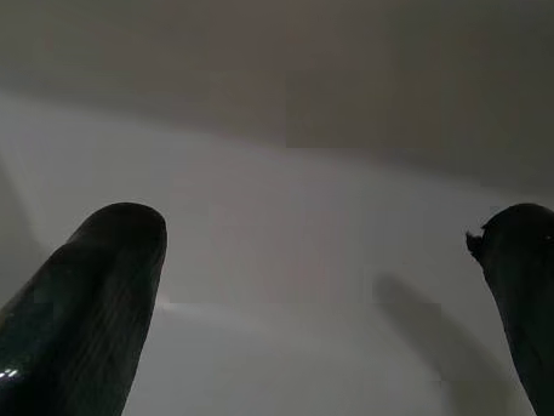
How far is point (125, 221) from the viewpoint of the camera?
86 mm

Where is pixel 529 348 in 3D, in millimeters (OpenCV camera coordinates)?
(43, 24, 82)

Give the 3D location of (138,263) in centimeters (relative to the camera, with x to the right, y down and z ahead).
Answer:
(-2.3, 0.9, 8.2)

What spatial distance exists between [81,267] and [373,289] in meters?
0.120

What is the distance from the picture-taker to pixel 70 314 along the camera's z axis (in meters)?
0.061

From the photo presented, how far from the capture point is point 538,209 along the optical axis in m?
0.089

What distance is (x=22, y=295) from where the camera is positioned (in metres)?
0.064

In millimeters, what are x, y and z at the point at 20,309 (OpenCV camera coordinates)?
(-32, 13, 61)

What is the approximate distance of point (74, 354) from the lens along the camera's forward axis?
0.198 ft

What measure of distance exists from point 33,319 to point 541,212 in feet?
0.273

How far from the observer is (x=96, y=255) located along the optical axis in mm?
72

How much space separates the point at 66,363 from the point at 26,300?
1.0cm

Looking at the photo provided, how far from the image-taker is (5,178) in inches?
8.10

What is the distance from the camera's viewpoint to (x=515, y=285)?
0.085m

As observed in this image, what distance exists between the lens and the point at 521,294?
0.274ft
